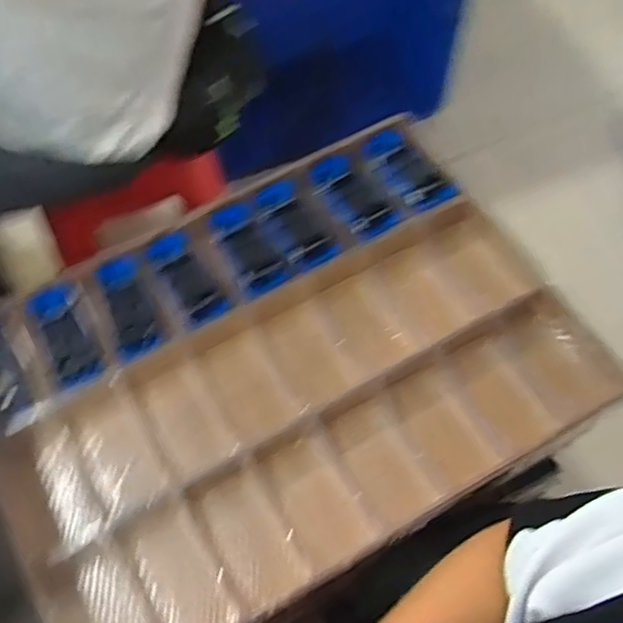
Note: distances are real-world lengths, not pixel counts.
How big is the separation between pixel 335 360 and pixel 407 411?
0.334 ft

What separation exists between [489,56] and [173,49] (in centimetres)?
118.3

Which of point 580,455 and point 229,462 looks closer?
point 229,462

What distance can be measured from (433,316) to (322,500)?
0.263m

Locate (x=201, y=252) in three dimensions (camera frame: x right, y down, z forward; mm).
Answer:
(-134, -67, 775)

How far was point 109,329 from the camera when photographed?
2.416ft

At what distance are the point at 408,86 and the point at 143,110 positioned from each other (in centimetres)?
76.1

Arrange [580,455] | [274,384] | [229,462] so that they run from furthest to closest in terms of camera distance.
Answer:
[580,455]
[274,384]
[229,462]

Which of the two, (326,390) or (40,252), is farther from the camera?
(40,252)

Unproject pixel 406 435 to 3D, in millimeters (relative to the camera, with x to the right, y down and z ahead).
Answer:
(105, 142, 706)

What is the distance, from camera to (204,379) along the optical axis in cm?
71.8

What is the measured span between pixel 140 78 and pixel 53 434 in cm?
42.1

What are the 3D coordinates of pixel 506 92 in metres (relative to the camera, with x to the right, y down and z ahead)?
(0.504, -0.555, 1.768)

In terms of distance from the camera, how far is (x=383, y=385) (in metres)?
0.709

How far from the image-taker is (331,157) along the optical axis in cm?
83.3

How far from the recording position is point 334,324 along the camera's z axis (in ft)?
2.459

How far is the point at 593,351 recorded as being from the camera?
72.0cm

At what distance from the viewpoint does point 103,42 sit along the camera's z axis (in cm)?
69.9

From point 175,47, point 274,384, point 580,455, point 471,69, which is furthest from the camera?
point 471,69

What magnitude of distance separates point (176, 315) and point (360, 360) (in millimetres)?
225

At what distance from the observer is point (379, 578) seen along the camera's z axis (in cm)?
76.4

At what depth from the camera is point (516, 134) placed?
5.878 ft

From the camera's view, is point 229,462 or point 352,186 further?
point 352,186
